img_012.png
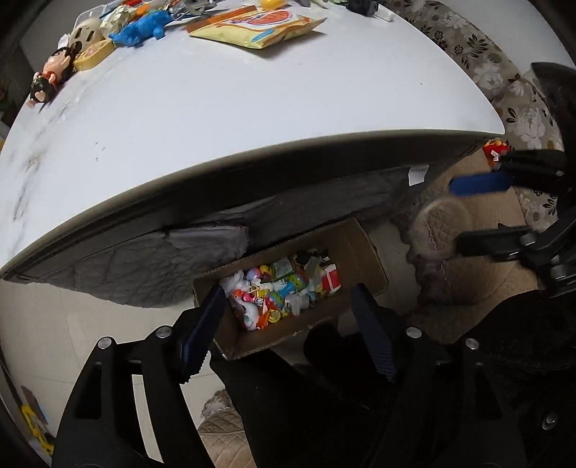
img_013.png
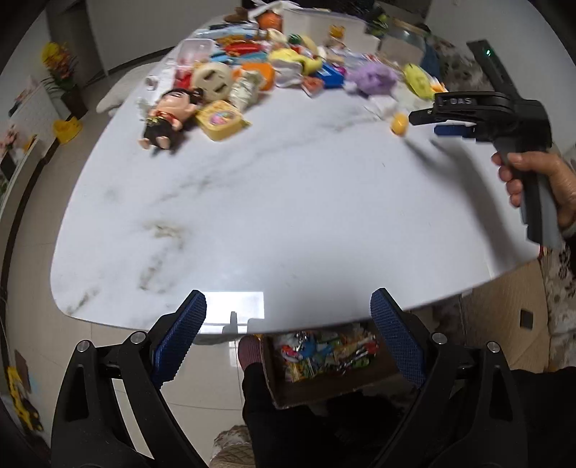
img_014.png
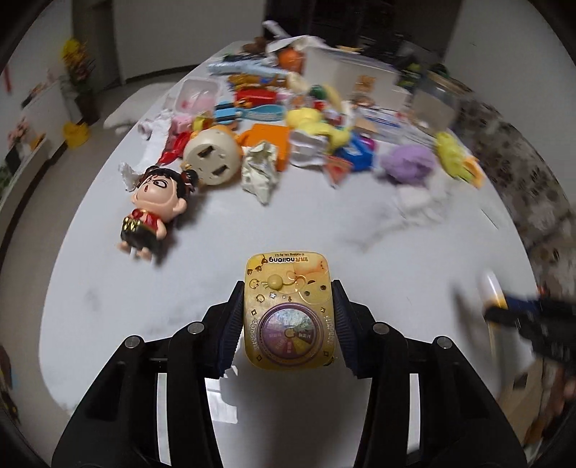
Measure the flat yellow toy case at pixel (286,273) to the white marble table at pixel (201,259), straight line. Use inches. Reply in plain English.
The 3D distance between the flat yellow toy case at pixel (286,273) and the white marble table at pixel (201,259) comes to 4.5 inches.
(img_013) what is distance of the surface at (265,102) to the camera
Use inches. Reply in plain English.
In camera coordinates, the surface at (265,102) has a depth of 10.7 inches.
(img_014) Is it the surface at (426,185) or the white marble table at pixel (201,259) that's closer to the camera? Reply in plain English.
Between the surface at (426,185) and the white marble table at pixel (201,259), the one closer to the camera is the white marble table at pixel (201,259).
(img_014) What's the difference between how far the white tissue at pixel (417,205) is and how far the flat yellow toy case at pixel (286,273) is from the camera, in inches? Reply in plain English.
Along the optical axis, the white tissue at pixel (417,205) is offset behind the flat yellow toy case at pixel (286,273) by 5.2 inches.
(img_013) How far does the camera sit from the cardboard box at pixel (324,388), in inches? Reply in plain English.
In camera coordinates, the cardboard box at pixel (324,388) has a depth of 18.9 inches.
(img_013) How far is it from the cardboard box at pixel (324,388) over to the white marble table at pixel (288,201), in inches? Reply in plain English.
A straight line from the cardboard box at pixel (324,388) to the white marble table at pixel (288,201) would be 20.8 inches long.
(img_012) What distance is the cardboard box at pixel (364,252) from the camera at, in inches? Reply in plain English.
The distance from the camera to the cardboard box at pixel (364,252) is 19.7 inches.
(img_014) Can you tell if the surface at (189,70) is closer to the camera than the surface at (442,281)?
no
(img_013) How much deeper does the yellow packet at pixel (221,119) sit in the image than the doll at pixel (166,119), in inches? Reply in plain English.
The camera's distance to the yellow packet at pixel (221,119) is greater than its distance to the doll at pixel (166,119) by 1.3 inches.
